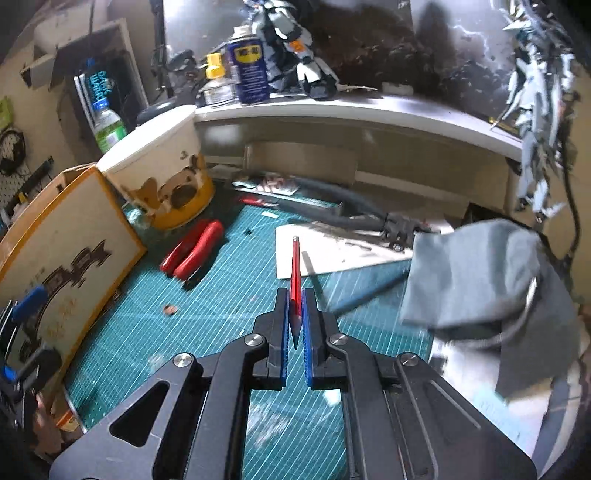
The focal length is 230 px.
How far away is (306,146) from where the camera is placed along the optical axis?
33.3 cm

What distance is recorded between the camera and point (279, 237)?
27.2 centimetres

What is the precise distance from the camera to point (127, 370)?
16.0 cm

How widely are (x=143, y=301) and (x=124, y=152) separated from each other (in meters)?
0.182

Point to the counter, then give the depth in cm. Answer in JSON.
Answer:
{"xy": [229, 281], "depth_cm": 23.6}

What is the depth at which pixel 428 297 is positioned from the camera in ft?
0.571

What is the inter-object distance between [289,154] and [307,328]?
0.308 metres

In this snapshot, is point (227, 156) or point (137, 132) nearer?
point (137, 132)

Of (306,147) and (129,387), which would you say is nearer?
(129,387)

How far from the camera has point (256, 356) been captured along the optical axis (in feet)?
0.247

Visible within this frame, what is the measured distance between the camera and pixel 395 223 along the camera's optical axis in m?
0.236

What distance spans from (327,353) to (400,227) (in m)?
0.192

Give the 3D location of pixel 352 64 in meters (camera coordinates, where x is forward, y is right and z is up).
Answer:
(0.263, 0.089, 0.261)

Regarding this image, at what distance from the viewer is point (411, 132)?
0.864ft

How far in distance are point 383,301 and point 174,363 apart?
0.601 ft

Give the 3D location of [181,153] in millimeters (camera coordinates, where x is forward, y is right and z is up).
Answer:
(254, -144, 109)

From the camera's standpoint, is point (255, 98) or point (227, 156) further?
point (227, 156)

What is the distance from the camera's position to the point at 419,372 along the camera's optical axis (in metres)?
0.063
